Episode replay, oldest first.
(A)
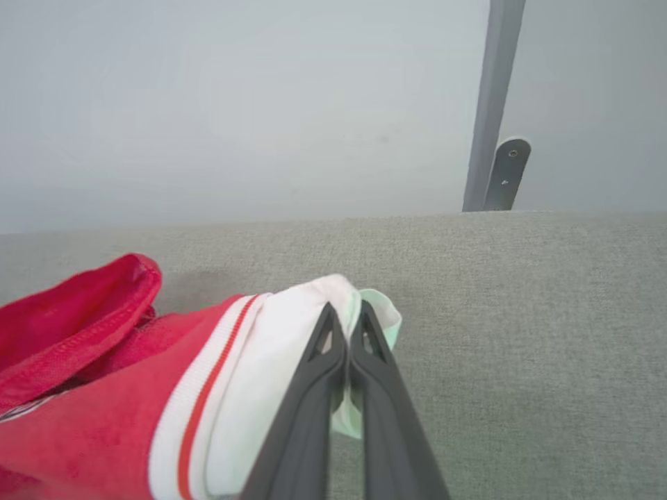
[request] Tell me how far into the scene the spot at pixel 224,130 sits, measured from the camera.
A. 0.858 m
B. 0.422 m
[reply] B
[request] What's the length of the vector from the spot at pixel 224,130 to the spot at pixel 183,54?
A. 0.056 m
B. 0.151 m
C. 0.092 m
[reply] C
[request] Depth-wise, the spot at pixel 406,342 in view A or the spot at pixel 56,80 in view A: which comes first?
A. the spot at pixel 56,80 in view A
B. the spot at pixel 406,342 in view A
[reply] B
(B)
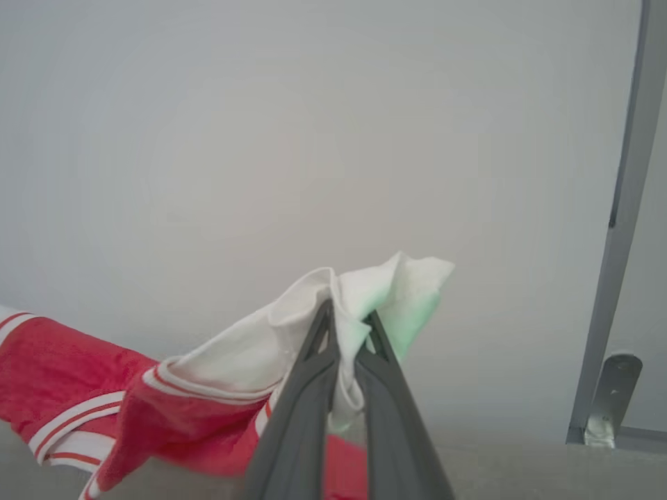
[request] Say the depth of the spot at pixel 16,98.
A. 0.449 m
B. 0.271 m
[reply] A
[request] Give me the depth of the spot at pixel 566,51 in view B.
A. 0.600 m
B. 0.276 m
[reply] B
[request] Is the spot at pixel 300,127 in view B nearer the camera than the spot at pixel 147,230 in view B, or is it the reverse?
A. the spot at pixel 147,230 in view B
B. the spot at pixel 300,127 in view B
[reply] B
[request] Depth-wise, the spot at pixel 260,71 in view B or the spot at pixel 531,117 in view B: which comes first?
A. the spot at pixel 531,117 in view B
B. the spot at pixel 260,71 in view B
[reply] A
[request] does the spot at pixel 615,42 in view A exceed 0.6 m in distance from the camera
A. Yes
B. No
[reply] B
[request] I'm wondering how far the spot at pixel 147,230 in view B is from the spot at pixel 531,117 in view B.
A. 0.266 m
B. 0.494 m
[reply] B
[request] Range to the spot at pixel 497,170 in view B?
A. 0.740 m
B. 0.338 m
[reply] B
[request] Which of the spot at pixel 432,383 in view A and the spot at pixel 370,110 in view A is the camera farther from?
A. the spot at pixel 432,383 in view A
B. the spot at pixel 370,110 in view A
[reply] B
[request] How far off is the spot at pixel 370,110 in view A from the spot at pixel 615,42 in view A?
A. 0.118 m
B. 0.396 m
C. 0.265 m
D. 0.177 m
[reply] C
